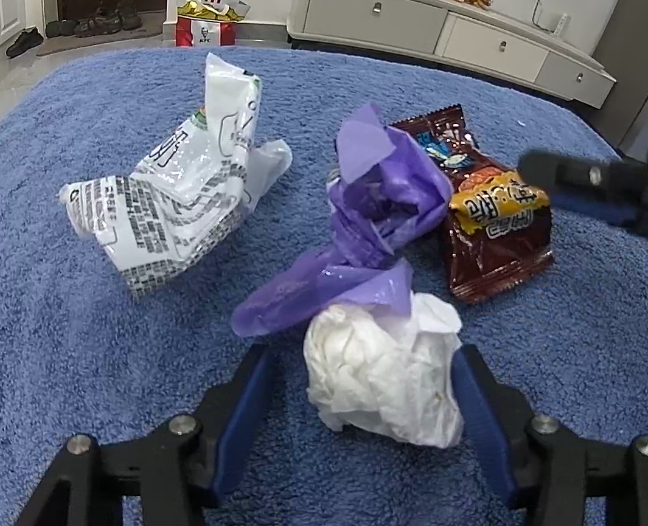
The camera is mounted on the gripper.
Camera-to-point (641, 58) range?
1252 millimeters
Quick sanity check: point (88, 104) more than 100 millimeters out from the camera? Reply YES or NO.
YES
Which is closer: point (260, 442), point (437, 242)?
Point (260, 442)
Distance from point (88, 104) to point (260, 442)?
239 millimeters
